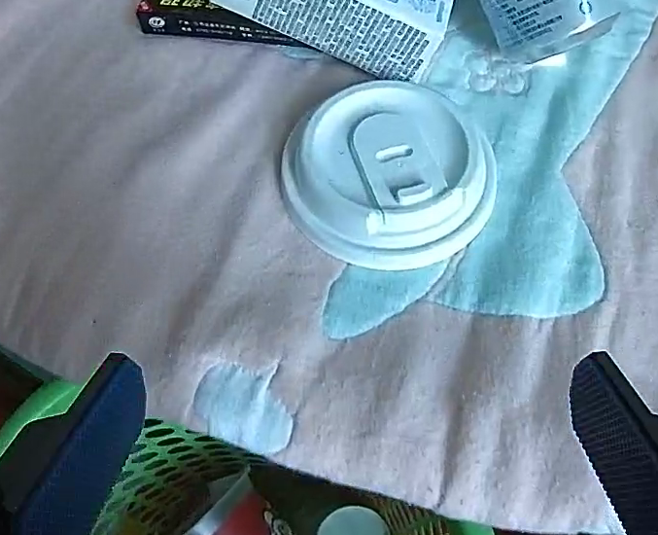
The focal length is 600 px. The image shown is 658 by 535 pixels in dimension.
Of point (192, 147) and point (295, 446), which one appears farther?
point (192, 147)

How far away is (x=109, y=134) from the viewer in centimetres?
27.2

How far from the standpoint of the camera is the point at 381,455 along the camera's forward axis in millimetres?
192

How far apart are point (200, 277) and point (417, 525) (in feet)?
0.630

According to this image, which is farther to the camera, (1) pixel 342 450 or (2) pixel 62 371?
(2) pixel 62 371

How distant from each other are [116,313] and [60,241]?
1.90 inches

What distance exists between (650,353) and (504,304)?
63mm

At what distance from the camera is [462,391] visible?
202 mm

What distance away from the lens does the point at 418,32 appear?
0.244 m

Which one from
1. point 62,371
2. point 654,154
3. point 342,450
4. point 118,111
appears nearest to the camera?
point 342,450

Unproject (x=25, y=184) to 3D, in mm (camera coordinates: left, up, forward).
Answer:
(146, 36, 259)

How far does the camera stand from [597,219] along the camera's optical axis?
23.9 centimetres

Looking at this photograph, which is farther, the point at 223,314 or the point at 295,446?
the point at 223,314

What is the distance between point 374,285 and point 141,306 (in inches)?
3.59

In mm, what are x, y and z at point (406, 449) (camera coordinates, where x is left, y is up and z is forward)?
(-25, -61, 192)

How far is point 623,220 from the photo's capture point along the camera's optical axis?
238 millimetres

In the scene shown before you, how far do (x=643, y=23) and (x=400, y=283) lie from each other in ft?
0.740

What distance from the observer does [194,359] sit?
0.209 m

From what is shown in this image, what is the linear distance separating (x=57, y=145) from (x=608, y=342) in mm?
264

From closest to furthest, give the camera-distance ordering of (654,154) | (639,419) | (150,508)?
1. (639,419)
2. (654,154)
3. (150,508)

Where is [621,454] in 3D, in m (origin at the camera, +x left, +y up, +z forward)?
(-0.048, -0.033, 0.089)

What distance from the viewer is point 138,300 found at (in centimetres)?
22.6

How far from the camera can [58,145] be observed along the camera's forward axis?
0.270 m
